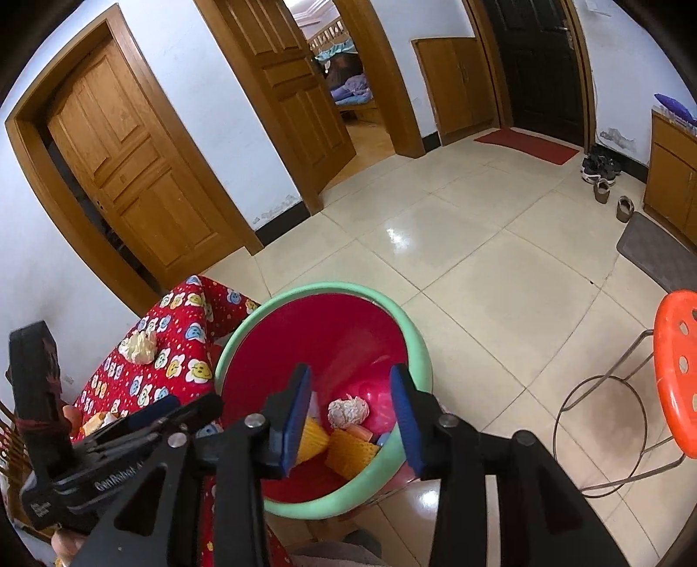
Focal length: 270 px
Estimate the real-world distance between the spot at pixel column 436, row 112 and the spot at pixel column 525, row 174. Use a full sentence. distance from the spot at pixel column 436, row 112 to the spot at pixel column 525, row 174 is roughly 82 centimetres
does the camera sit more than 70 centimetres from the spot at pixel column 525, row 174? Yes.
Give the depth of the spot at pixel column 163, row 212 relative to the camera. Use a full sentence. The spot at pixel column 163, row 212 is at a depth of 136 centimetres.
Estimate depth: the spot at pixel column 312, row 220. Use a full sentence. The scene depth at the spot at pixel column 312, row 220 is 158 centimetres.
